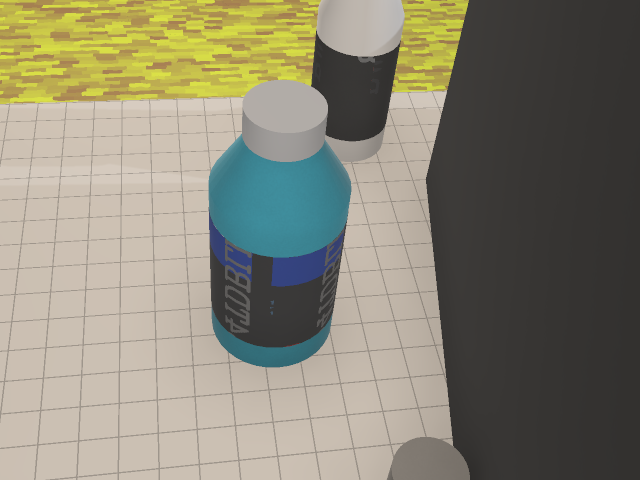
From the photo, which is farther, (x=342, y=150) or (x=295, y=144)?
(x=342, y=150)

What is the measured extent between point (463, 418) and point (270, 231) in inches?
4.28

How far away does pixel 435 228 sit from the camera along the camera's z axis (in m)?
0.407

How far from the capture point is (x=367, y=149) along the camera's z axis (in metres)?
0.447

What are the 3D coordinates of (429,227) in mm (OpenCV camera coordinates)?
(57, -6, 420)

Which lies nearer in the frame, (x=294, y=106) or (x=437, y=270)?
(x=294, y=106)

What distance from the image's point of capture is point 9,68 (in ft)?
5.047

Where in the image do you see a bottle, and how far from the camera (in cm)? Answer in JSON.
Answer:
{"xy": [277, 228], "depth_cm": 29.1}

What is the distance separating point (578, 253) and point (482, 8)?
0.162 m

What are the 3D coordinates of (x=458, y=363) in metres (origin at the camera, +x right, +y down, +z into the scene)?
(0.057, 0.051, 0.336)

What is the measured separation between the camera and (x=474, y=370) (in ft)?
1.011

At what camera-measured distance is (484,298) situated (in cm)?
30.1

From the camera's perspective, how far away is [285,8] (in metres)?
1.762

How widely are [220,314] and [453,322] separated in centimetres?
10.0

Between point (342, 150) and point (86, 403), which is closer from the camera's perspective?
point (86, 403)

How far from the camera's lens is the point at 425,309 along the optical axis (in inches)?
15.07

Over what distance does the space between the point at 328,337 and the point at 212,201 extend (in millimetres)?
98

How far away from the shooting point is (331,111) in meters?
0.427
